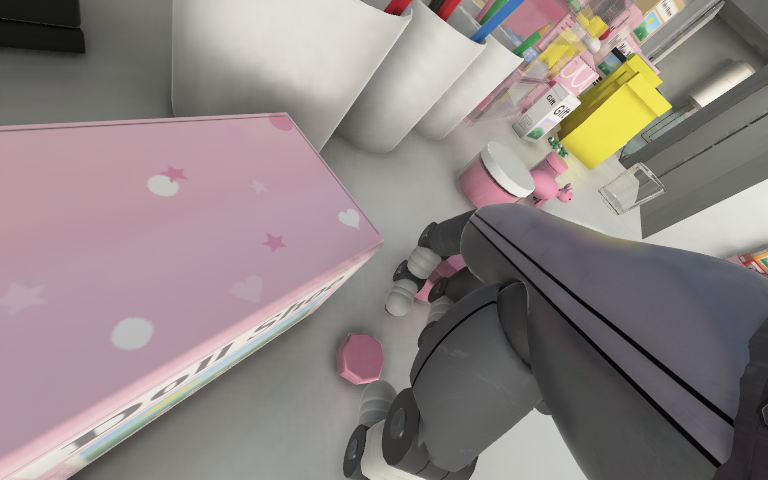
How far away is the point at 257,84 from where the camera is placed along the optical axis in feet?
0.495

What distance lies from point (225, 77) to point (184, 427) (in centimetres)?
15.2

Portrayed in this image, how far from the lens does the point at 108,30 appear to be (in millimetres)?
198

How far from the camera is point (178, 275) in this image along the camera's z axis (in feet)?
0.246

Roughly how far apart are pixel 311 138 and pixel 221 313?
0.463 ft

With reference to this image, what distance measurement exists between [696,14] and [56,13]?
17.351 feet

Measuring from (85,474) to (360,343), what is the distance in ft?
0.354

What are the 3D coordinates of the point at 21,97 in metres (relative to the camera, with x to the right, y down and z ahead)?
(-0.171, -0.067, 0.149)

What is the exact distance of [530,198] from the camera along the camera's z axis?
0.452 meters

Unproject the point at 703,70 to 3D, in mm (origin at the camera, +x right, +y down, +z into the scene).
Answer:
(5941, -3152, 5870)

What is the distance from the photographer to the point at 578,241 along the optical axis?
7.0 centimetres

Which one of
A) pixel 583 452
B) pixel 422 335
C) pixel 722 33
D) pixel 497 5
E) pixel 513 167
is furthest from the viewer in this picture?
pixel 722 33

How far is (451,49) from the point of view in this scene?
8.48 inches

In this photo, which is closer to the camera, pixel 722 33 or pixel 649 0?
pixel 649 0

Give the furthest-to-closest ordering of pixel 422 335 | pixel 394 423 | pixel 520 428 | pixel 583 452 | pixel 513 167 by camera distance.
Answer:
1. pixel 513 167
2. pixel 520 428
3. pixel 422 335
4. pixel 394 423
5. pixel 583 452

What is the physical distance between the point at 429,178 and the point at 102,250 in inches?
11.13

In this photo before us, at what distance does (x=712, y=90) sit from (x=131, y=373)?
8511mm

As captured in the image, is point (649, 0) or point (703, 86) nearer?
point (649, 0)

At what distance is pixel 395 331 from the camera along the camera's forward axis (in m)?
0.196

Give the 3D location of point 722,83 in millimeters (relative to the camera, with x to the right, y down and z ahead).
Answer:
(5906, -2730, 5508)

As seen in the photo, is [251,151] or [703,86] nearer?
[251,151]

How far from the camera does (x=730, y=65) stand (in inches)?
215.49

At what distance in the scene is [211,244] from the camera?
83 millimetres
